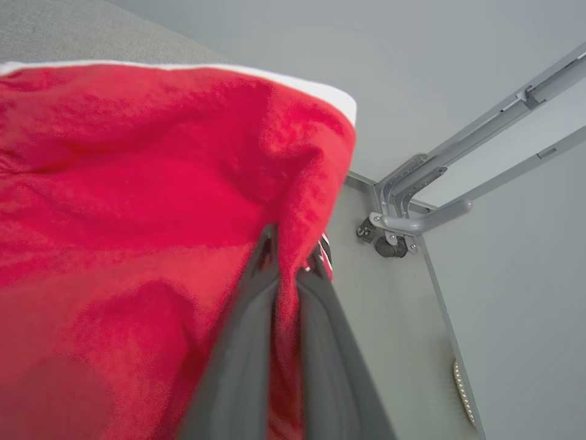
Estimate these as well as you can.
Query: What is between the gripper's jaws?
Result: A fold of the red fabric is between the gripper's jaws.
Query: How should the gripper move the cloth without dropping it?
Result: Keep a firm pinch on the fold and lift it slowly so the soft material doesn't slip out.
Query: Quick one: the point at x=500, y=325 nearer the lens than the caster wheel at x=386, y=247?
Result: Yes.
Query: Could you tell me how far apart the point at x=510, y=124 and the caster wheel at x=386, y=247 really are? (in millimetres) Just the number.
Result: 434
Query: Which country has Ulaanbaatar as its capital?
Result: Mongolia
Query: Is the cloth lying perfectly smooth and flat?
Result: No, it is creased and bunched up where it is being pinched.
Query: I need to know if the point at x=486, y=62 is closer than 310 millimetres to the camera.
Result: No.
